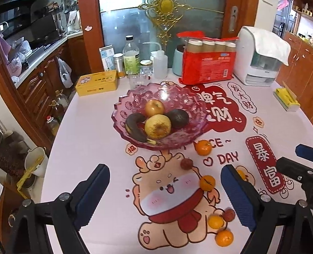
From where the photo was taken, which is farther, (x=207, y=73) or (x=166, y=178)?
(x=207, y=73)

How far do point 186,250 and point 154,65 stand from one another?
67.1 centimetres

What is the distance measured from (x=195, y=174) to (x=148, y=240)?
20.3 cm

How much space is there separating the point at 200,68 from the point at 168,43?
0.235 metres

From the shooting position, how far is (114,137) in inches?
17.66

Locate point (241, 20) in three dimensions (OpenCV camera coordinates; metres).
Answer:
(0.439, -0.556, 0.541)

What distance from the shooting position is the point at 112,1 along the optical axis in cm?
47.6

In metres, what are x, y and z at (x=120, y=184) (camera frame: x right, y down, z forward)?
(-0.090, 0.145, 0.349)

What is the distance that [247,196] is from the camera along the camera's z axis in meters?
0.070

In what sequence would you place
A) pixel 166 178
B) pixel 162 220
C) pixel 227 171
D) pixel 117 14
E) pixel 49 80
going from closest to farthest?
1. pixel 227 171
2. pixel 162 220
3. pixel 166 178
4. pixel 117 14
5. pixel 49 80

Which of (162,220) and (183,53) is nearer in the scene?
(162,220)

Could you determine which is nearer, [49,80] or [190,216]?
[190,216]

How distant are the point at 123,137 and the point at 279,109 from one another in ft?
2.283

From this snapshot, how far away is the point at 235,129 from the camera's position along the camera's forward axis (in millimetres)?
462

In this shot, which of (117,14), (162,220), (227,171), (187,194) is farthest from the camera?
(117,14)

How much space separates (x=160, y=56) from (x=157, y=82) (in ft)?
0.376

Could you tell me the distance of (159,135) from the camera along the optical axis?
0.400 m

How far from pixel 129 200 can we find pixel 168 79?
53.2 cm

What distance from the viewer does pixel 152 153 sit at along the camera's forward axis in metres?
0.411

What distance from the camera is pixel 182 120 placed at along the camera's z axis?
422 mm

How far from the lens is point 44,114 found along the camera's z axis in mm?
1193

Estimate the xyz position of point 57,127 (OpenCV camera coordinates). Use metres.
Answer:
(-1.025, 0.012, 1.305)

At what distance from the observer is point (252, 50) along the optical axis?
1.637 feet
